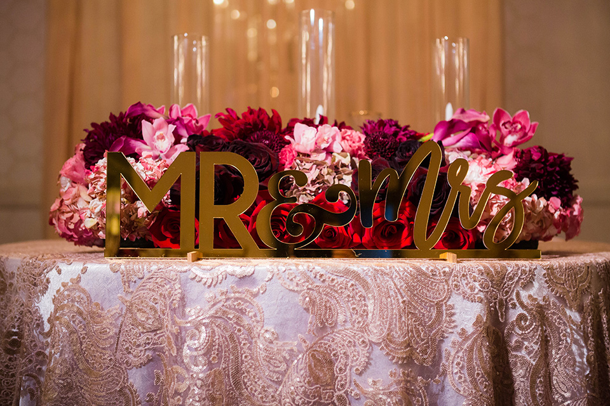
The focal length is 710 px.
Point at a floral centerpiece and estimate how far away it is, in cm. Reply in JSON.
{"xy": [319, 167], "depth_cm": 99.1}
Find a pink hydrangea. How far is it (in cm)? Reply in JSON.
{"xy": [92, 205], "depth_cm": 98.2}
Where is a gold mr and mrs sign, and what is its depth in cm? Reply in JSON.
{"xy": [314, 210], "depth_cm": 94.4}
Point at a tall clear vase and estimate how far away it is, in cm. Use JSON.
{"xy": [316, 65], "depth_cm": 130.7}
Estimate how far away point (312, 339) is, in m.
0.852
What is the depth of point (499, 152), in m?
1.064
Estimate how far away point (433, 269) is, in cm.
87.5
